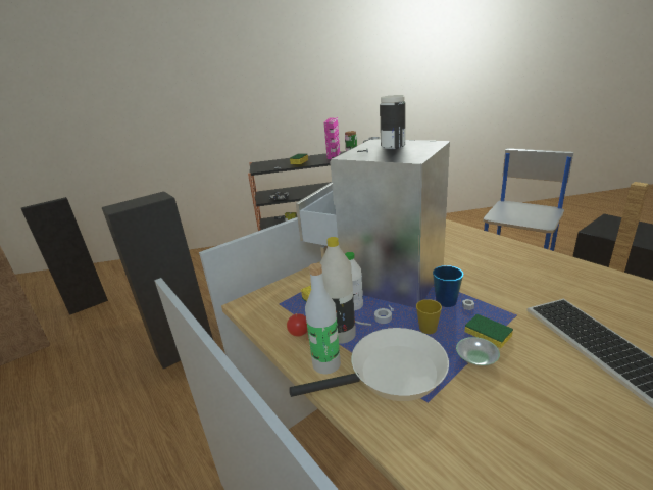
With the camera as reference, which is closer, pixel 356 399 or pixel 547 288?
pixel 356 399

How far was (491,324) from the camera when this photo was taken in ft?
3.582

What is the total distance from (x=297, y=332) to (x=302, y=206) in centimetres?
43.9

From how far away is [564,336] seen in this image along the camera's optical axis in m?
1.042

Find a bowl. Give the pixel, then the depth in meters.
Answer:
(478,351), 1.030 meters

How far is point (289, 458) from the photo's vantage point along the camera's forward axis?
2.120 ft

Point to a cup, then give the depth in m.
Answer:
(447, 287), 1.178 m

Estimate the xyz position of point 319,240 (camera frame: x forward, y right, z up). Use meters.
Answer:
(1.336, -0.023, 0.016)

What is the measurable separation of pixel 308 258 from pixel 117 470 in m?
1.270

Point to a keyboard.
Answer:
(600, 346)

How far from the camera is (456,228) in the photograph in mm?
1738

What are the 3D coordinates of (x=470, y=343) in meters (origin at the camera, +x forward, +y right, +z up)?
(1.046, 0.389, -0.265)

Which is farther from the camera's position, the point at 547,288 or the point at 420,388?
the point at 547,288

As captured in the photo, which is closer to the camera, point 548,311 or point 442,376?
point 442,376

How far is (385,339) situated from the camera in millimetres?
1079

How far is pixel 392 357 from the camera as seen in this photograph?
1037 millimetres

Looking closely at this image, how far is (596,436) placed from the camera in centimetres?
79.1

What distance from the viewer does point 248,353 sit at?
1539 mm

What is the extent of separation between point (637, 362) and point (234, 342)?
1.230m

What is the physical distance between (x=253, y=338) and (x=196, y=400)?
393 mm
